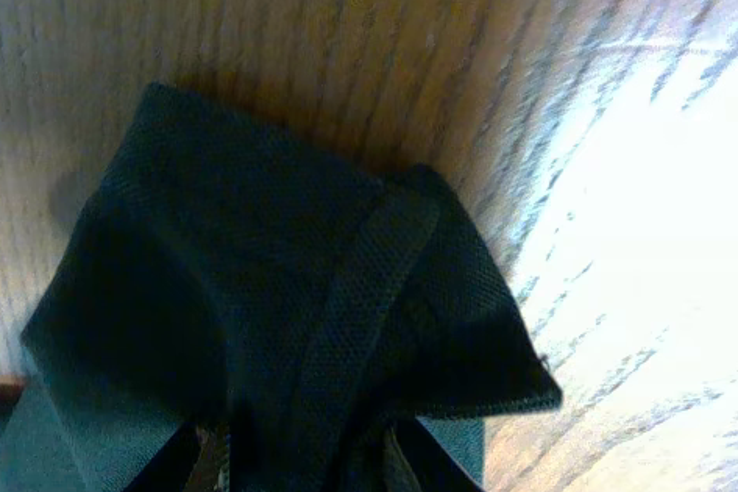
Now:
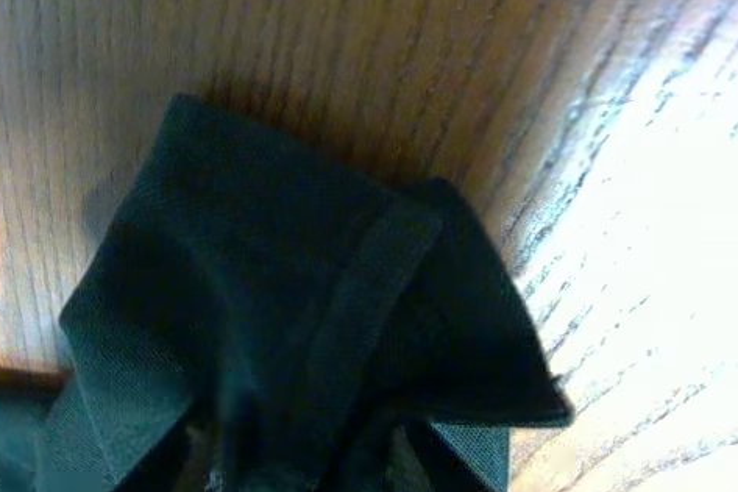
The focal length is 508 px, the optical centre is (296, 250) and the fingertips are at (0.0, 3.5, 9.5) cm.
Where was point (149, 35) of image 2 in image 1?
[73, 20]
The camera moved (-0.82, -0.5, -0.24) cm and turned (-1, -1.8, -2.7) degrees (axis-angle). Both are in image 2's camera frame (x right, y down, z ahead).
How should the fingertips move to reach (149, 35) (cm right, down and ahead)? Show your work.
Match in image 1: (73, 20)
Lens distortion: small
With the camera's turn undone = (73, 20) rotated by (1, 1.8, 2.7) degrees = (101, 2)
Shift in x = 101 - 149 = -48 px
Pixels from centre = 101 - 296 = -195 px
Depth = (focal length * move right - pixels from centre * move ahead) / shift = (508 * (-0.82) - (-195) * (-0.24)) / (-48) = (-416.56 - 46.8) / (-48) = -463.36 / (-48) = 9.7 cm
Right of the camera = (x - centre x) * depth / focal length = (149 - 296) * 9.7 / 508 = -2.8 cm
Down from the camera = (y - centre y) * depth / focal length = (35 - 250) * 9.7 / 508 = -4.1 cm
From the fingertips = (right, down, depth) - fingertips = (-2.8, -4.1, 9.7) - (0.0, 3.5, 9.5) = (-2.8, -7.6, 0.2) cm
Between the fingers? no
